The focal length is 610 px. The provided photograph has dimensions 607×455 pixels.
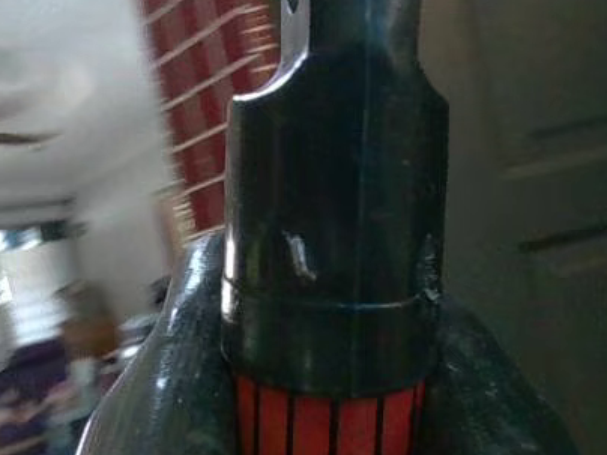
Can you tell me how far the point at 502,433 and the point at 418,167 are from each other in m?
0.026

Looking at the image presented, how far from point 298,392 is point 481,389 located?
0.018 metres

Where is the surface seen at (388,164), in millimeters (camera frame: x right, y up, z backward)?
(8, 6, -58)

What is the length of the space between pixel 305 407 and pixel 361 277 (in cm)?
1.5

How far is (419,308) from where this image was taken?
0.211 ft

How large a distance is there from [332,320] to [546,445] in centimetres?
2.3

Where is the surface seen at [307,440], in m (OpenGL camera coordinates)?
(0.000, -0.022, -0.062)

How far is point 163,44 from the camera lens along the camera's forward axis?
2.185ft

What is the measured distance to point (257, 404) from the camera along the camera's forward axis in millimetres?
64

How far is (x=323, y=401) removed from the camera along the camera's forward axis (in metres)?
0.062

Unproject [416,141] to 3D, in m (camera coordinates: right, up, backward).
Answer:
(0.011, 0.008, -0.059)

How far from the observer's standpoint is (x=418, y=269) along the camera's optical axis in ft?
0.204

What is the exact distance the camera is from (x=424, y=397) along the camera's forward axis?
0.214ft

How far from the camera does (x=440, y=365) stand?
0.219ft

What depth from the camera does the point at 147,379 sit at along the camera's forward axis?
0.058 meters

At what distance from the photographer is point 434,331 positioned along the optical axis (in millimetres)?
68
